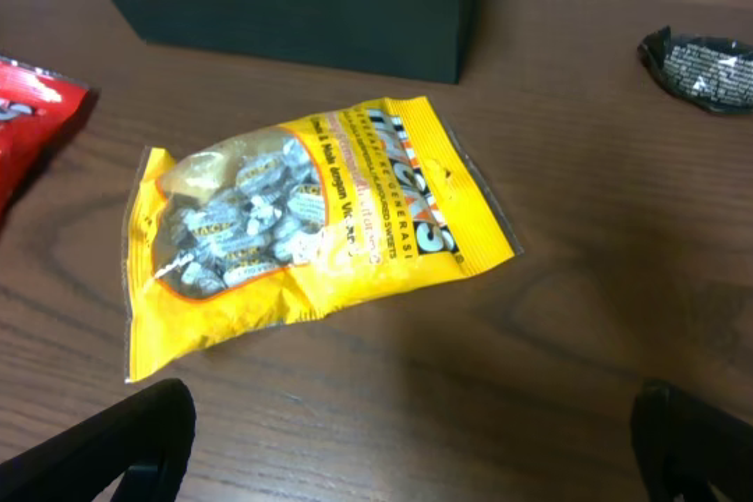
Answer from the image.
Q: Determine whether the gripper is lined up with the yellow candy bag located at x=328, y=214 to a tolerance of 2.5 cm. True or false?
A: False
Q: gripper has to go left to reach the red packet located at x=25, y=99? True or false?
A: True
Q: How far back from the lens is the red packet located at x=25, y=99 in centimetres?
A: The camera is separated from the red packet located at x=25, y=99 by 24.6 cm.
Q: How far ahead, along the approach direction, is the yellow candy bag located at x=328, y=214 from the gripper fingers in centimetres?
A: The approach-axis offset between the TCP and the yellow candy bag located at x=328, y=214 is 10.5 cm.
